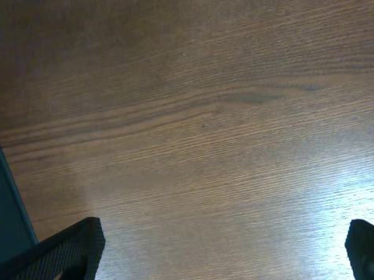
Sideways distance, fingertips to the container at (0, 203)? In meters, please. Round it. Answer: left by 0.23 meters
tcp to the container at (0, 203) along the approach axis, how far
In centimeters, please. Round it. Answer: about 13 centimeters
